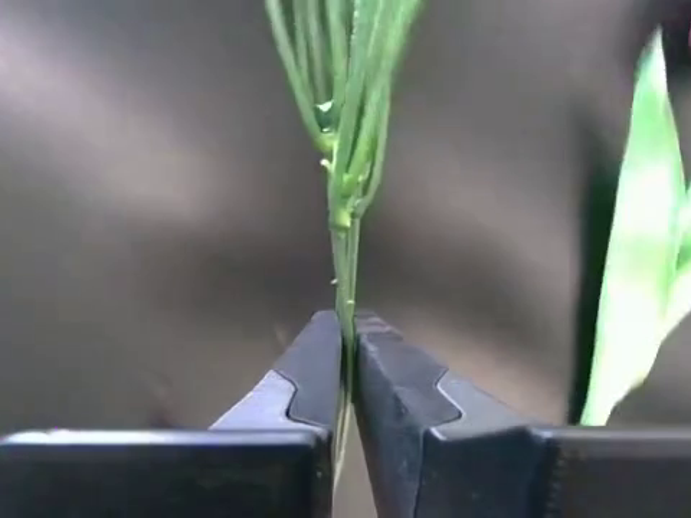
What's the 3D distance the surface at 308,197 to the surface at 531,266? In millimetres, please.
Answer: It's about 74 millimetres.
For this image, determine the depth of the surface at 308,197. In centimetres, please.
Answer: Close to 15.0 centimetres.
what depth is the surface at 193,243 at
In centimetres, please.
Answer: It's about 15.1 centimetres away.
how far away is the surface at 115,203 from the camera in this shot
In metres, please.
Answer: 0.148 metres from the camera.
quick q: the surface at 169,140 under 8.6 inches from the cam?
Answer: Yes.
